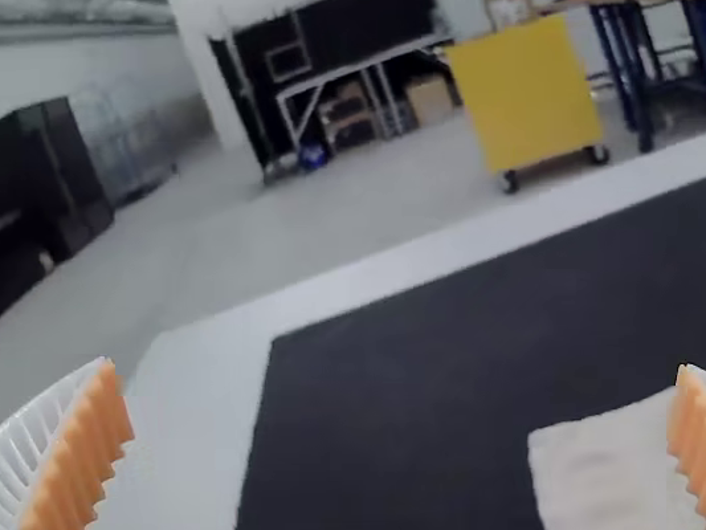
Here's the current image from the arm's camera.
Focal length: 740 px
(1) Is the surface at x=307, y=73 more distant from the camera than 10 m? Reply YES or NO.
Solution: NO
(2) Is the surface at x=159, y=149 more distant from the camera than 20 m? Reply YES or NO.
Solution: NO
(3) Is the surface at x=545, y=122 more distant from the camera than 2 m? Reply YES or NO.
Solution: YES
